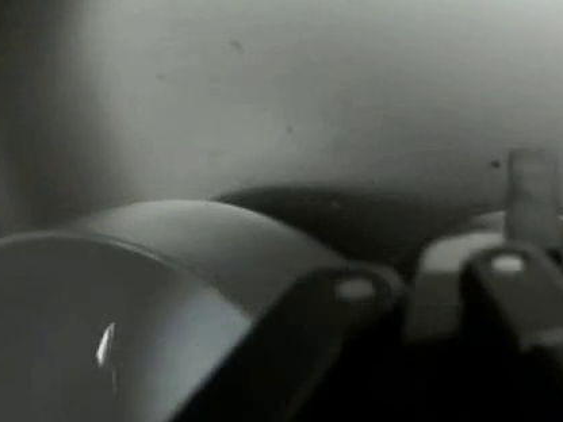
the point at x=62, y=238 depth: 28.1 cm
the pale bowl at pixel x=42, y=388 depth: 34.3 cm
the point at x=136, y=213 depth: 28.9 cm
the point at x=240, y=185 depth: 31.8 cm
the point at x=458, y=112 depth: 26.3 cm
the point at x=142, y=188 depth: 34.5 cm
